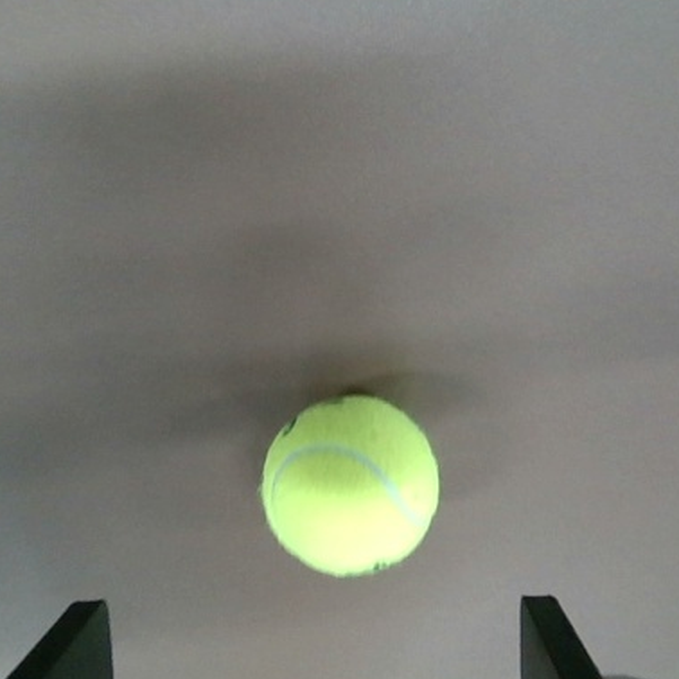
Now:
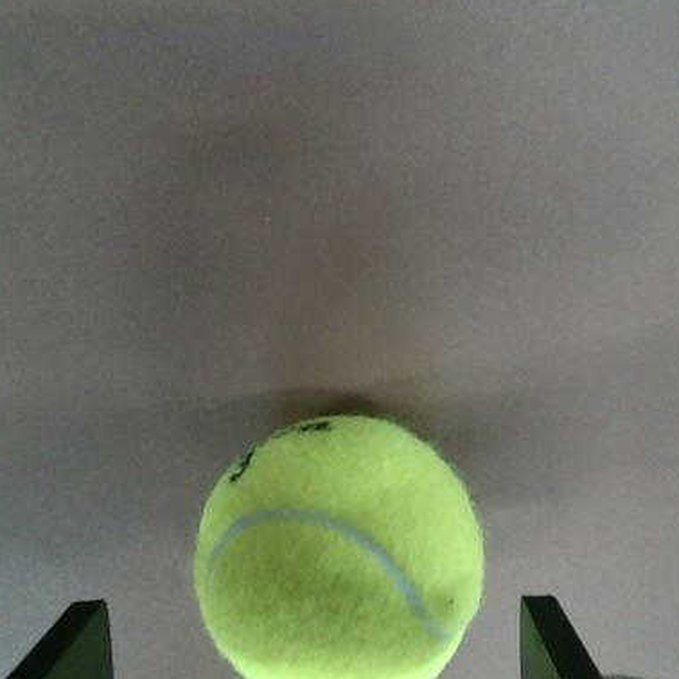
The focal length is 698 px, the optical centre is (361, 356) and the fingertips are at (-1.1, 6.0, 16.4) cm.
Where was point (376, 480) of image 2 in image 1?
[370, 427]
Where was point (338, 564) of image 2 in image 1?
[349, 472]
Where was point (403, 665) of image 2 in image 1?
[390, 537]
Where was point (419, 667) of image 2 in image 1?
[401, 541]
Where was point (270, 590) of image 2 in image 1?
[310, 488]
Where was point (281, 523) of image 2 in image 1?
[315, 453]
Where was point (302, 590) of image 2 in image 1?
[329, 487]
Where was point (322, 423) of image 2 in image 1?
[336, 400]
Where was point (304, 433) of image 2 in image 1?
[326, 405]
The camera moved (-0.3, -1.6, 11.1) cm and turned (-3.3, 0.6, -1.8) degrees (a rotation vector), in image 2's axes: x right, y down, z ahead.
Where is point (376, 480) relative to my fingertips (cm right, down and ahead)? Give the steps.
In image 1: (370, 427)
Lens distortion: small
Corrected for the turn = (370, 427) rotated by (3.3, -0.6, 1.8) degrees = (361, 387)
Disparity in y = 387 − 480 = -93 px
Pixels from centre = 387 − 356 = 31 px
Depth = (focal length × move down − pixels from centre × move ahead) / disparity = (698 × (-1.6) − 31 × 11.1) / (-93) = (-1116.8 − 344.1) / (-93) = -1460.9 / (-93) = 15.7 cm
Right of the camera = (x − centre x) × depth / focal length = (376 − 361) × 15.7 / 698 = 0.3 cm
Down from the camera = (y − centre y) × depth / focal length = (480 − 356) × 15.7 / 698 = 2.8 cm
Offset = (right, down, depth) − fingertips = (0.3, 2.8, 15.7) − (-1.1, 6.0, 16.4) = (1.4, -3.2, -0.7) cm
Between the fingers? no
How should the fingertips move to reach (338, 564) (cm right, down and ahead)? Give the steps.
In image 1: (349, 472)
Lens distortion: small
Corrected for the turn = (349, 472) rotated by (3.3, -0.6, 1.8) degrees = (339, 431)
Disparity in y = 431 − 564 = -133 px
Pixels from centre = 431 − 356 = 75 px
Depth = (focal length × move down − pixels from centre × move ahead) / disparity = (698 × (-1.6) − 75 × 11.1) / (-133) = (-1116.8 − 832.5) / (-133) = -1949.3 / (-133) = 14.7 cm
Right of the camera = (x − centre x) × depth / focal length = (338 − 361) × 14.7 / 698 = -0.5 cm
Down from the camera = (y − centre y) × depth / focal length = (564 − 356) × 14.7 / 698 = 4.4 cm
Offset = (right, down, depth) − fingertips = (-0.5, 4.4, 14.7) − (-1.1, 6.0, 16.4) = (0.6, -1.6, -1.7) cm
Between the fingers? maybe
